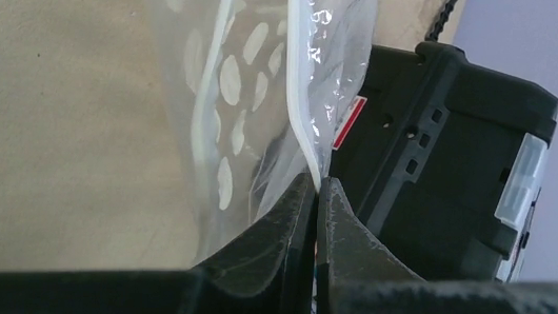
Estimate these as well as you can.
How far is it, along the gripper's heading, from the fingertips to the black toolbox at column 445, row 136 (inches)?
The black toolbox is 5.5 inches ahead.
Figure out whether the black toolbox lies left or right of the hand.
Easy: right.
